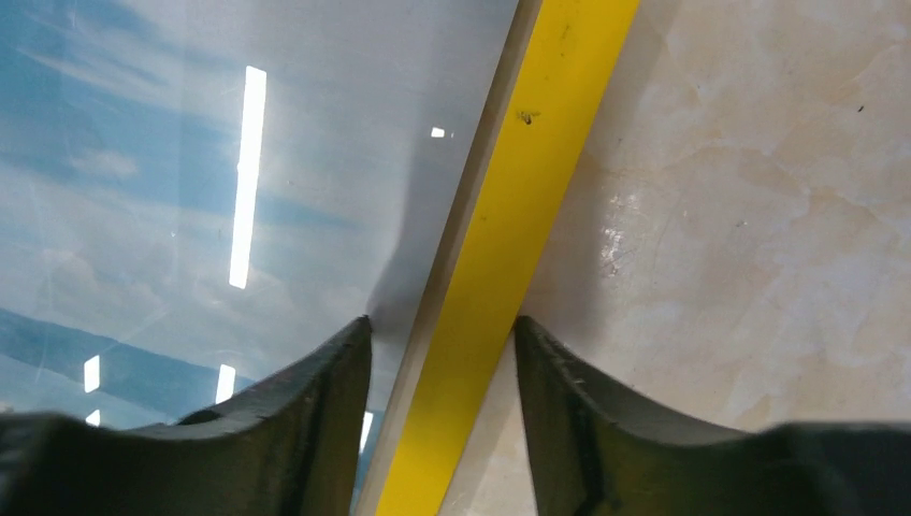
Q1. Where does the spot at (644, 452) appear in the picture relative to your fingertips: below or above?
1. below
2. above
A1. 1

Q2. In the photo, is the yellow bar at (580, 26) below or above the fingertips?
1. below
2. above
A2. 2

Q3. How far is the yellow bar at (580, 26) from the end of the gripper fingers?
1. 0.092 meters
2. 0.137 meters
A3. 1

